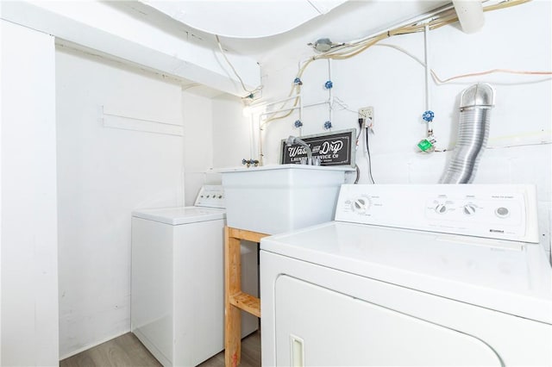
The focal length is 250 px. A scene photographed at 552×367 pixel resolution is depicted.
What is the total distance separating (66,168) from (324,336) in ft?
6.34

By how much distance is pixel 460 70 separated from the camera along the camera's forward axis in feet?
4.16

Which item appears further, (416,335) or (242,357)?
(242,357)

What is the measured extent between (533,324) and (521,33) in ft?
4.29

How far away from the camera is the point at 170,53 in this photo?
61.9 inches

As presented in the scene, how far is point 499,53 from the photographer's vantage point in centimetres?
117

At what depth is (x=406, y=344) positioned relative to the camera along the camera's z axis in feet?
1.99

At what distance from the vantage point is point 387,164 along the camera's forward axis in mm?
1500

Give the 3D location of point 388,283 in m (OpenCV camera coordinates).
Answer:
(0.28, 0.25, 0.63)

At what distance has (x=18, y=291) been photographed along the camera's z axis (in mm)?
1251

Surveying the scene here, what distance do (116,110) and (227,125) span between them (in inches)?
38.1

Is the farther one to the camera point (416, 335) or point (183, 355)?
point (183, 355)

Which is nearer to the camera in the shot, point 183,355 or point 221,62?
point 183,355

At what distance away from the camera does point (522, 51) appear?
1.13 meters

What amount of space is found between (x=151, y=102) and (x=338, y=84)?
155 cm

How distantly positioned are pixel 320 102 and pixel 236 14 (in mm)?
799

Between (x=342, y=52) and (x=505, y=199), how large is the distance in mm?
1269

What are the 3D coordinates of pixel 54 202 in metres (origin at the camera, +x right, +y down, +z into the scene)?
(-1.20, 0.10, 1.36)

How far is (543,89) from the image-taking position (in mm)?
1077

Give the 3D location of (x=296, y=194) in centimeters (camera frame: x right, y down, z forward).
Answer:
(9, 5, 117)

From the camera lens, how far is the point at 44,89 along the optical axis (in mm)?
1334

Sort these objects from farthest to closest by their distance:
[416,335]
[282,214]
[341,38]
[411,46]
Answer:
[341,38] → [411,46] → [282,214] → [416,335]

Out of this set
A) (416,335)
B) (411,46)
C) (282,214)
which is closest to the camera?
(416,335)
